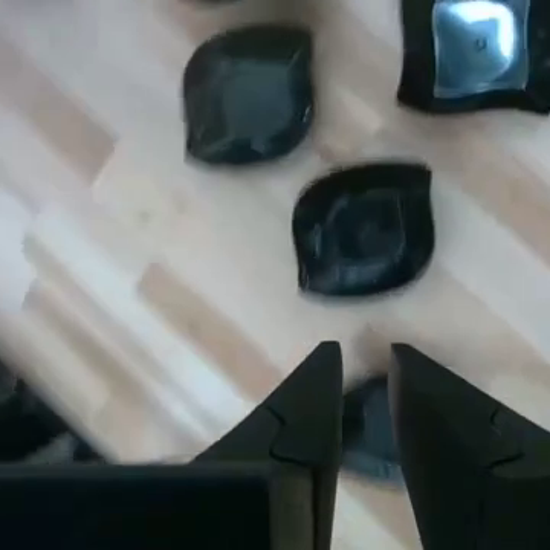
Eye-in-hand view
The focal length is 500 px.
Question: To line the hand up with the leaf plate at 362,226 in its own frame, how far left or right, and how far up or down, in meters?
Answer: 0.016 m right, 0.024 m down

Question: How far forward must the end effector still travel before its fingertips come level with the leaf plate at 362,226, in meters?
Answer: roughly 0.205 m

